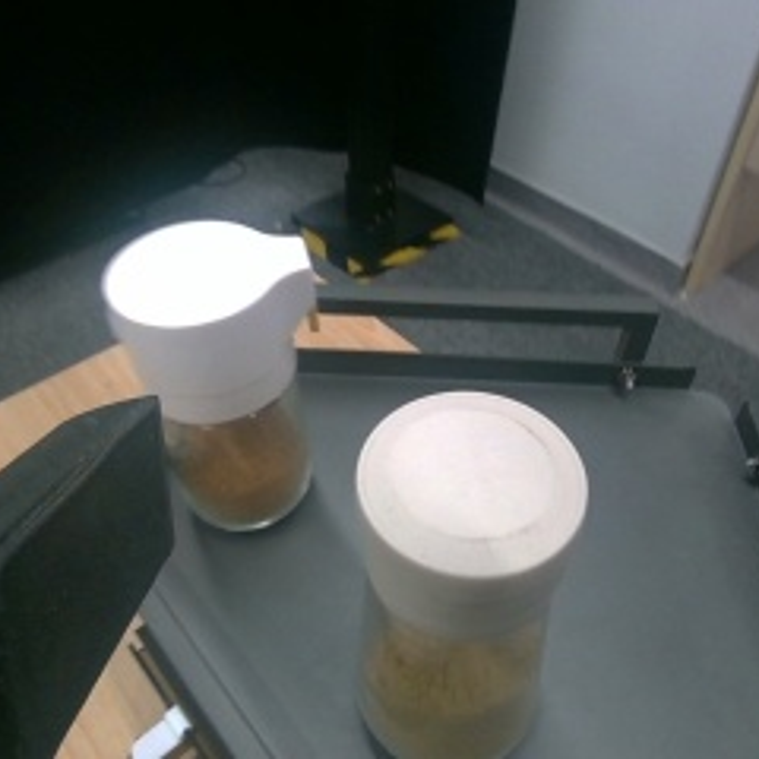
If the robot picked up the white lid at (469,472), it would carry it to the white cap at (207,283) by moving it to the left in the frame.
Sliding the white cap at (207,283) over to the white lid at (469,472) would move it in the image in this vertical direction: down.
